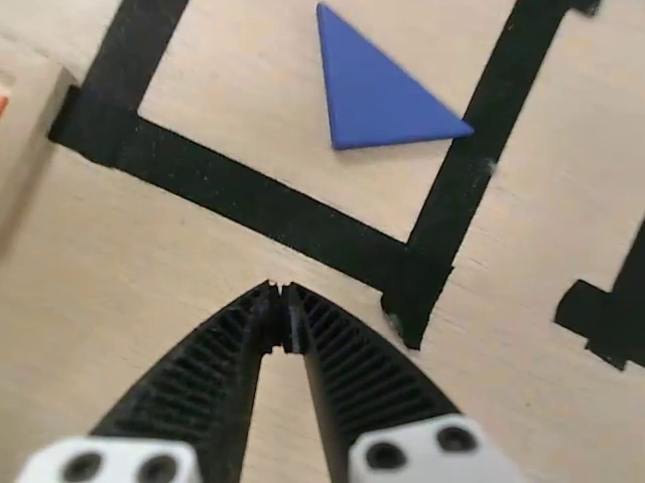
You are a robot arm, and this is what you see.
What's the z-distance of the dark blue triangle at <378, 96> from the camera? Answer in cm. 14.9 centimeters.
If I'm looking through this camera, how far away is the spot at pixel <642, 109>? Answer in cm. 16.8 centimeters.
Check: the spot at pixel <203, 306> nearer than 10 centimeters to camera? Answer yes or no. No.
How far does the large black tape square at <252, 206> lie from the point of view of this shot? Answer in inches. 6.1 inches.
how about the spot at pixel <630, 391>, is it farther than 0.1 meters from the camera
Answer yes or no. Yes.
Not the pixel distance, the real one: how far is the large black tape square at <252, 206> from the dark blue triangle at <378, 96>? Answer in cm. 5.5 centimeters.
